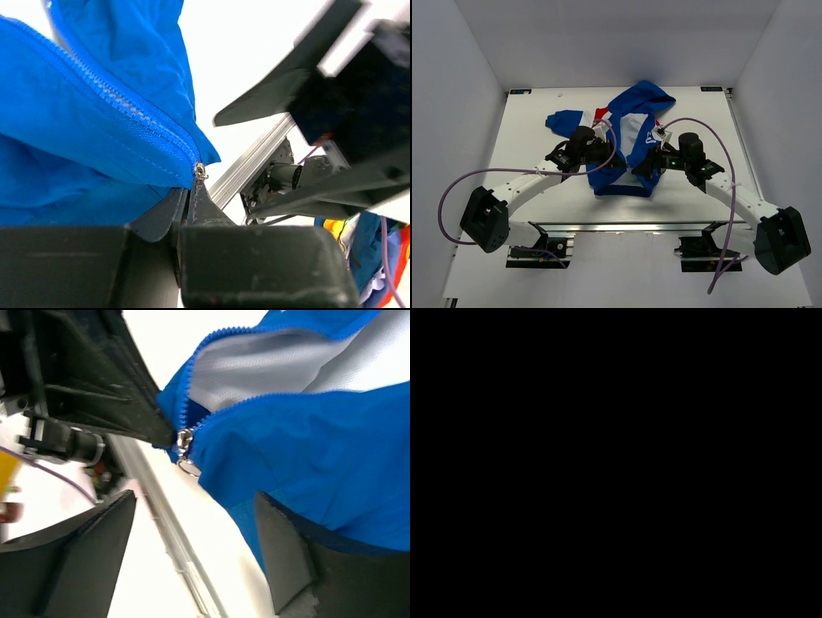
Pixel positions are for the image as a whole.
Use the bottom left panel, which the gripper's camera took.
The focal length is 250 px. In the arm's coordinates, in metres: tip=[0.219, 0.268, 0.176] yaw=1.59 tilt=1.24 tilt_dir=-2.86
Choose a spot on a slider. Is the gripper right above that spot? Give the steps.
Slider: pixel (184, 440)
Going straight down, the gripper lands at: (215, 500)
Offset right in the image ≈ -0.005 m
Offset up in the image ≈ 0.035 m
Image right, in the arm's axes = (cos(yaw), sin(yaw)) = (cos(1.59), sin(1.59)) = (-0.019, 1.000)
Image up, in the arm's axes = (-sin(yaw), cos(yaw)) = (-1.000, -0.019)
Move = offset right · image right + offset up · image up = -0.005 · (-0.019, 1.000) + 0.035 · (-1.000, -0.019) = (-0.035, -0.006) m
Goal = tip + move = (0.219, 0.268) + (-0.035, -0.006) = (0.184, 0.262) m
Distance to move = √((-0.035)² + (-0.006)²) = 0.036 m
Lined up (within 0.02 m)? 0.036 ≥ 0.02, so no
